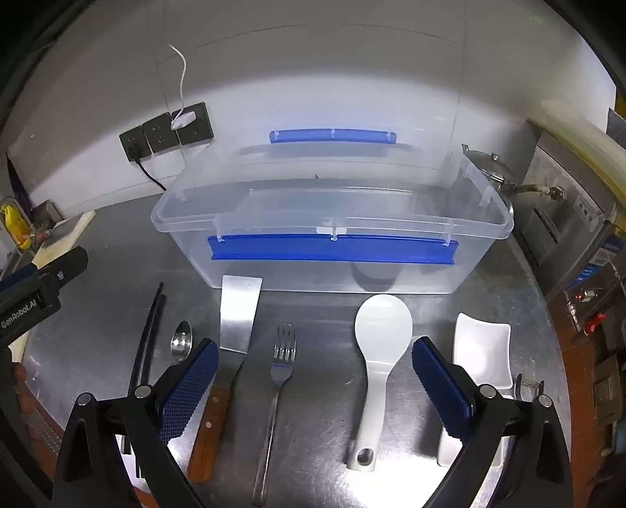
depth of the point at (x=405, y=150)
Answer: Roughly 42.2 cm from the viewpoint.
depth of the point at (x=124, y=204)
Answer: Roughly 51.7 cm from the viewpoint.
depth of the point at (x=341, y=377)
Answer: Roughly 25.5 cm from the viewpoint.
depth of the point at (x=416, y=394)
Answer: Roughly 23.0 cm from the viewpoint.
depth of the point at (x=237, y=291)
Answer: Roughly 29.0 cm from the viewpoint.
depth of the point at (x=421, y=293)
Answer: Roughly 30.2 cm from the viewpoint.
